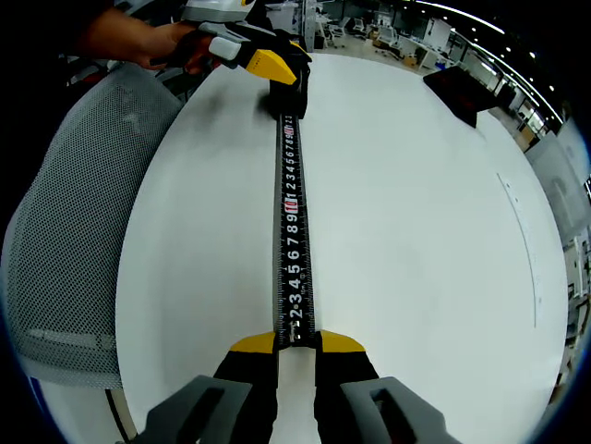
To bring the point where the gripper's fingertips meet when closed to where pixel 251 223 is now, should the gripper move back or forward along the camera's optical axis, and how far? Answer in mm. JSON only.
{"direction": "forward", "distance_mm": 30}

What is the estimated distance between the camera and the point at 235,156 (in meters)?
0.186

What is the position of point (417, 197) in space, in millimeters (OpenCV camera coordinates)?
(121, -39, 168)

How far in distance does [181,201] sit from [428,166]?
275 millimetres

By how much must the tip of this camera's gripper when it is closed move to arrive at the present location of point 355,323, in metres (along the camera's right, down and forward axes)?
(0.038, 0.001, 0.001)

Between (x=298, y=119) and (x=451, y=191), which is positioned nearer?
(x=451, y=191)

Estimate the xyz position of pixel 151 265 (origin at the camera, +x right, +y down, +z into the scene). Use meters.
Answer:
(-0.132, 0.026, 0.140)

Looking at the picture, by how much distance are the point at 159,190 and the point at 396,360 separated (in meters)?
0.277

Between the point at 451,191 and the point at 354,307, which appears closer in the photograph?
the point at 354,307

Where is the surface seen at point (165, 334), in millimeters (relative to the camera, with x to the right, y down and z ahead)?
(-108, 81, 118)

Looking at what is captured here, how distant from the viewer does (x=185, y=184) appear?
173mm

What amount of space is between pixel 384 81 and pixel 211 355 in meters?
0.490

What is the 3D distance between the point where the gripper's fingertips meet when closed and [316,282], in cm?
3.2

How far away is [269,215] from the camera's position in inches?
6.25

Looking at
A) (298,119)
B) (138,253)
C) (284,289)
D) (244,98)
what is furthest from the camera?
(244,98)

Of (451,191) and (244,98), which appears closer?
(451,191)

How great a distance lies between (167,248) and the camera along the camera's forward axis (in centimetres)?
14.7

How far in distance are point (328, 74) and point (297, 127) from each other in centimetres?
20.4

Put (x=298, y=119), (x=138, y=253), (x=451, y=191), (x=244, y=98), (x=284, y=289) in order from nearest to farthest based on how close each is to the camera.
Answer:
(x=284, y=289) < (x=138, y=253) < (x=451, y=191) < (x=298, y=119) < (x=244, y=98)

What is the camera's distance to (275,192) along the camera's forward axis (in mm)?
162

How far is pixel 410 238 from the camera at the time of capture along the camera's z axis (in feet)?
0.496

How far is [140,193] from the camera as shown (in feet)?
0.559

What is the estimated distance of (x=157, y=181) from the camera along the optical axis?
176 mm

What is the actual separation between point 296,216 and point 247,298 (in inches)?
2.72

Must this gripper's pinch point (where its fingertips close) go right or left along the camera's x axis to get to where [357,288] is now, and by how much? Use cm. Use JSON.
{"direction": "right", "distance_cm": 4.0}

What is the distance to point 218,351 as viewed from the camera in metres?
0.117

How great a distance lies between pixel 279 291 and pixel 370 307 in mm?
69
